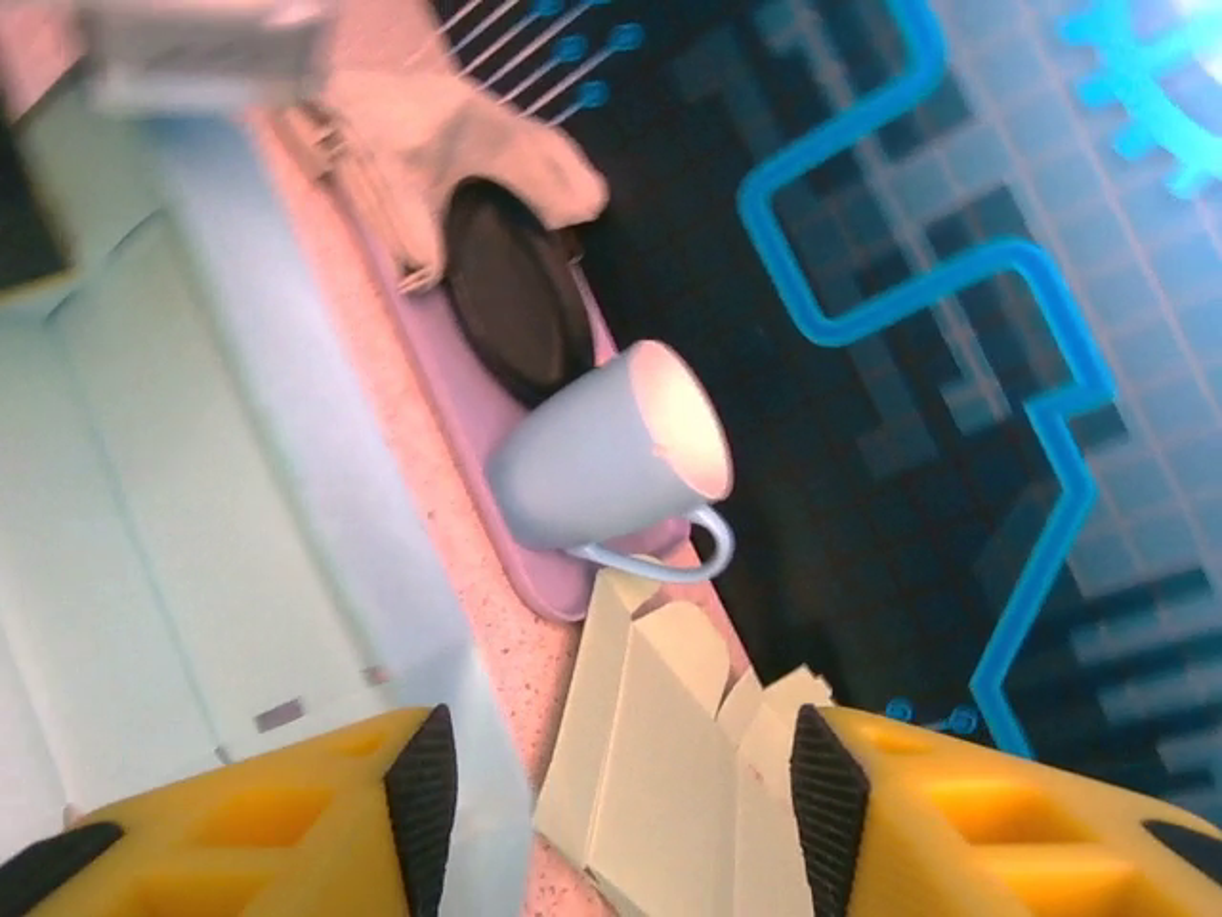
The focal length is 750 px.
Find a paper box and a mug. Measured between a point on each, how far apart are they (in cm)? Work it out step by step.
Paper box: pixel (663, 797), depth: about 39.1 cm
Mug: pixel (621, 453), depth: about 33.1 cm
Difference in the image plane: about 18.1 cm
Depth difference = 39.1 - 33.1 = 6.0 cm
Straight-line distance = sqrt(difference in the image plane^2 + depth difference^2) = sqrt(18.1^2 + 6.0^2) = 19.1 cm
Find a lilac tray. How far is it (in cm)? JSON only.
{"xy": [478, 415], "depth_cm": 39.9}
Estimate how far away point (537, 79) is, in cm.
55.2
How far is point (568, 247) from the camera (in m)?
0.54
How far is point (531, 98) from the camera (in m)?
0.56
